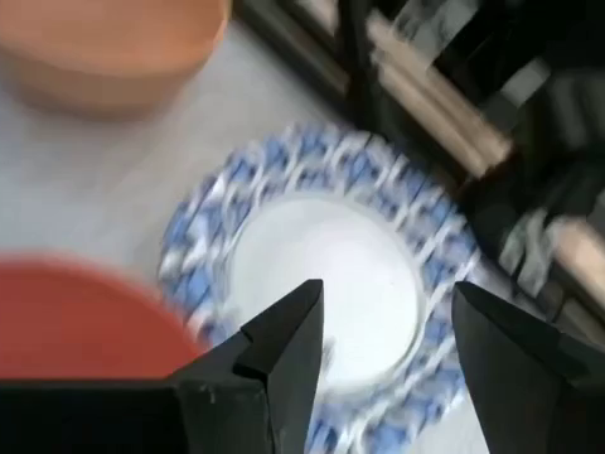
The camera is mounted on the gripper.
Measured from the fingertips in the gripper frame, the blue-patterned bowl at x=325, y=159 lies 2.7 cm left, 0.1 cm up and 19.1 cm forward.
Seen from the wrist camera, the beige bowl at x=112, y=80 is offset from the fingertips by 13.1 cm left.
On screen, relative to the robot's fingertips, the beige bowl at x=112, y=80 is higher.
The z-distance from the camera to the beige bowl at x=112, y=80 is 20.6 cm.
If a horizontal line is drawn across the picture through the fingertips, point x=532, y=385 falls below it.
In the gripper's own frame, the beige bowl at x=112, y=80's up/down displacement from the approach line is 5.5 cm up.
